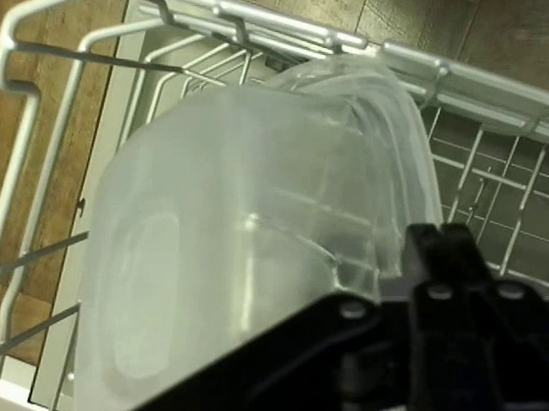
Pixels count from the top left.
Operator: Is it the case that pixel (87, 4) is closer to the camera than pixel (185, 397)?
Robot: No
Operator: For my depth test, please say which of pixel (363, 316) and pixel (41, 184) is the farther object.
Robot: pixel (41, 184)
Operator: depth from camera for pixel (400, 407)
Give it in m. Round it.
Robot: 0.13
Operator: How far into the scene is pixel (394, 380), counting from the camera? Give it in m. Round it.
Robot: 0.12
